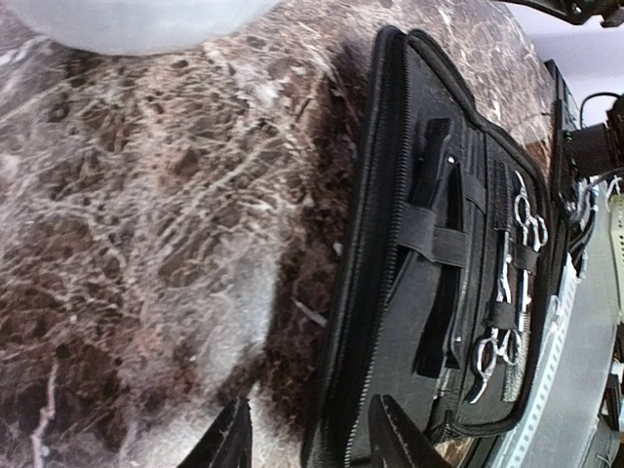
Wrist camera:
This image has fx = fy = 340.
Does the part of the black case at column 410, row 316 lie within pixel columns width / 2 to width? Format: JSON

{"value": "yes"}

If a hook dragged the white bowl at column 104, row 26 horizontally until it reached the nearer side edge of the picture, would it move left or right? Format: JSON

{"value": "left"}

